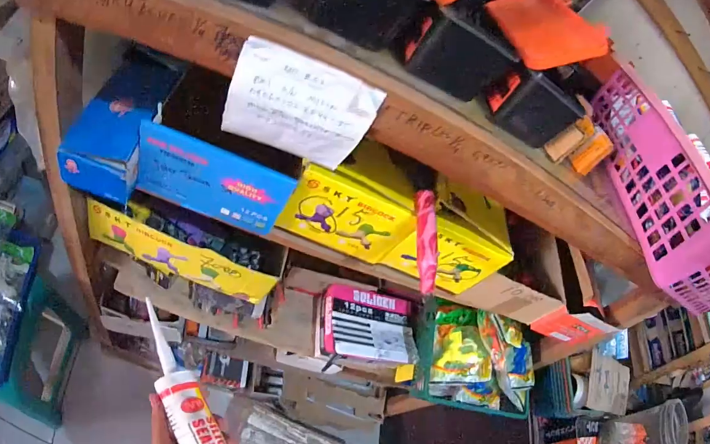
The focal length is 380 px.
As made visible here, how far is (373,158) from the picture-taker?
1.435ft

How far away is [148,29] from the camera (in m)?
0.22

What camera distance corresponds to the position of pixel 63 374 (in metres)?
0.81

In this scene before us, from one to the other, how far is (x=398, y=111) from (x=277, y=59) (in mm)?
99

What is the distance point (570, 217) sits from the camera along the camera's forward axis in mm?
350

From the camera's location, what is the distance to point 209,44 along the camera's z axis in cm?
23.9

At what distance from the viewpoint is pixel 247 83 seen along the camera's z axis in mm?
261

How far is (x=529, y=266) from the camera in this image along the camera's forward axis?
670 millimetres

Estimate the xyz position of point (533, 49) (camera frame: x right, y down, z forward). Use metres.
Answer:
(0.152, -0.149, 0.273)

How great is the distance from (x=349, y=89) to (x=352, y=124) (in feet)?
0.10

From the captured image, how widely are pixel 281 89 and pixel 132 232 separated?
378 millimetres

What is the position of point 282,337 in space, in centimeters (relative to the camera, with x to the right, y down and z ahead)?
(-13.9, 22.1, 69.2)

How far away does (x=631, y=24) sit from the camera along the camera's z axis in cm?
52.0

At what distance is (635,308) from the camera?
0.56 metres

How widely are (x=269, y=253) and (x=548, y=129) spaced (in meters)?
0.51

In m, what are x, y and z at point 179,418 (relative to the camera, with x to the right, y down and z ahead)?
(-0.172, 0.190, 0.304)

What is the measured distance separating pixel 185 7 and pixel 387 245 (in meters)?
0.36

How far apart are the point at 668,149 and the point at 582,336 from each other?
1.439 feet
